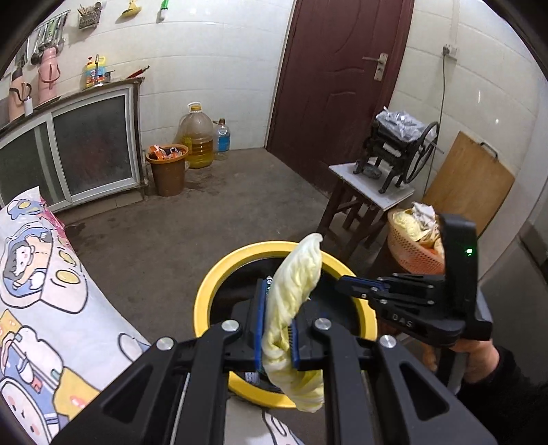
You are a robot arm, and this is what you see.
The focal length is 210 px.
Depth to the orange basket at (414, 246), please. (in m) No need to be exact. ~0.61 m
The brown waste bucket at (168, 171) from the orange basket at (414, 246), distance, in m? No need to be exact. ~1.26 m
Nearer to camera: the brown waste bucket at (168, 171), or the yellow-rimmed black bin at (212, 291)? the yellow-rimmed black bin
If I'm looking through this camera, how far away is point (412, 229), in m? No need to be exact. ~0.67 m
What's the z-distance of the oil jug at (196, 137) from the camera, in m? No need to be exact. ~1.35 m
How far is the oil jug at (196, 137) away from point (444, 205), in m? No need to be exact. ~1.60 m
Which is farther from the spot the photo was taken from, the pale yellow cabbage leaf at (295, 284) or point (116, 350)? point (116, 350)
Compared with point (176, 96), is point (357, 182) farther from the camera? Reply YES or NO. NO
